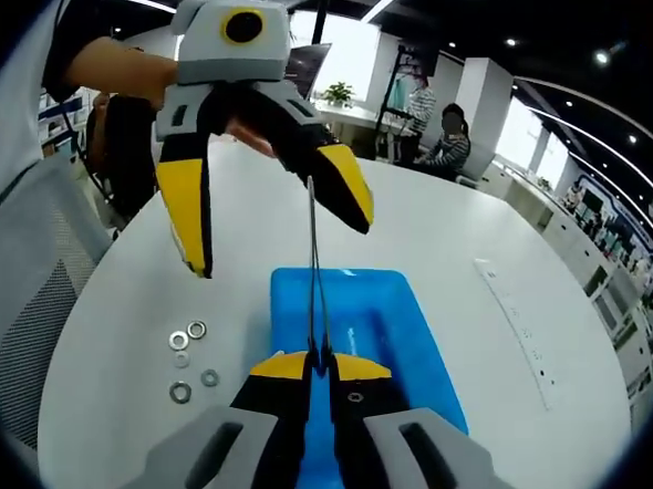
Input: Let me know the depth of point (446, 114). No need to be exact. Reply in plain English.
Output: That's 1.7 metres.
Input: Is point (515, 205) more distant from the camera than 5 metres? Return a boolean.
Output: False
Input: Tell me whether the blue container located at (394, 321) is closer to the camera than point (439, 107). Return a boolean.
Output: True
